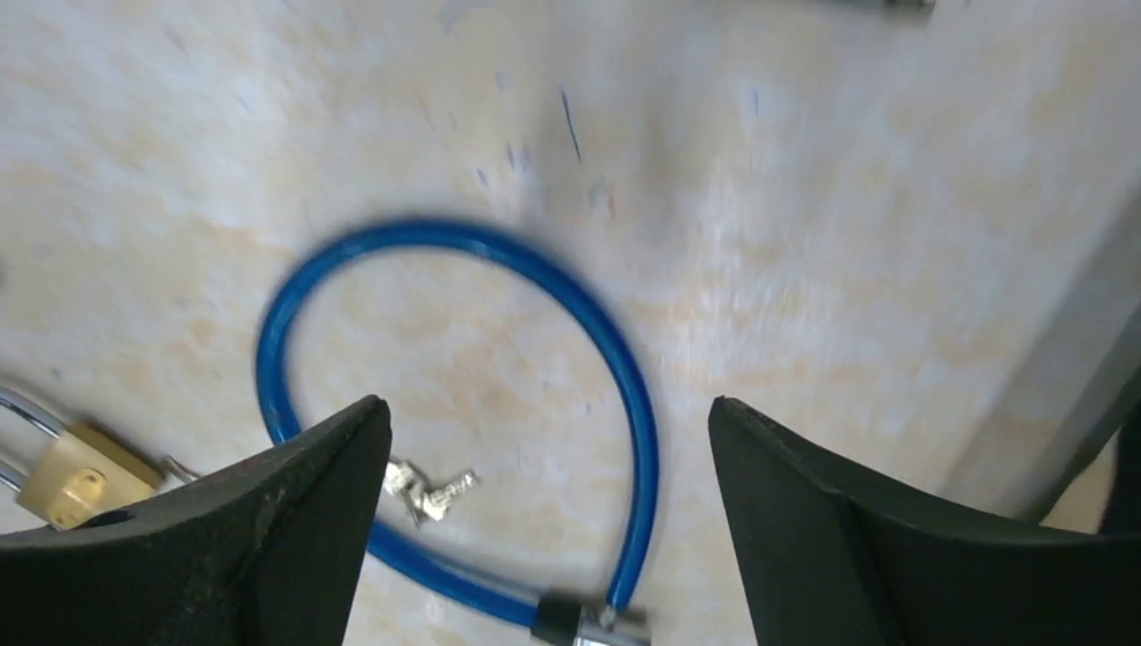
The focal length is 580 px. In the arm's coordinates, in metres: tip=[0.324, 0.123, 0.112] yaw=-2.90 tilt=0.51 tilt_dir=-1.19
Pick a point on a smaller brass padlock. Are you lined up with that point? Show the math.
Smaller brass padlock: at (89, 478)
Where the gripper would land: (576, 297)
Error right in the picture ≈ -0.235 m
Error up in the picture ≈ -0.100 m
Picture right, in the arm's axes = (cos(yaw), sin(yaw)) = (cos(-2.90), sin(-2.90)) = (-0.971, -0.239)
Picture up, in the arm's axes = (-sin(yaw), cos(yaw)) = (0.239, -0.971)
Move = error right × picture right + error up × picture up = -0.235 × (-0.971, -0.239) + (-0.100) × (0.239, -0.971) = (0.204, 0.153) m
Goal = tip + move = (0.324, 0.123) + (0.204, 0.153) = (0.528, 0.276) m
Length of the move = √(0.204² + 0.153²) = 0.255 m
Lined up (within 0.02 m)? 0.255 ≥ 0.02, so no
